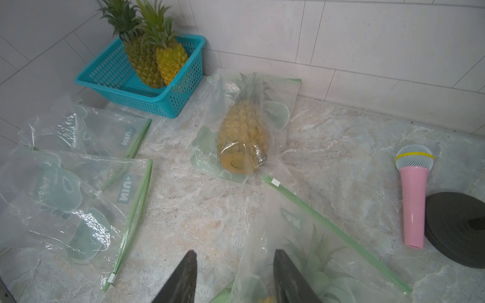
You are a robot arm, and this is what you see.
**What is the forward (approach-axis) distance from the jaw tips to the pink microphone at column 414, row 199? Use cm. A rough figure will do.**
The fingertips would draw even with the pink microphone at column 414, row 199 after a forward move of 18 cm.

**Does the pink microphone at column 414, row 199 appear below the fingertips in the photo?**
No.

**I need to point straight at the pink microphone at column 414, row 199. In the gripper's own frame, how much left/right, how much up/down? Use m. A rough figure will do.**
The alignment correction needed for the pink microphone at column 414, row 199 in the gripper's frame is 0.31 m to the right and 0.10 m down.

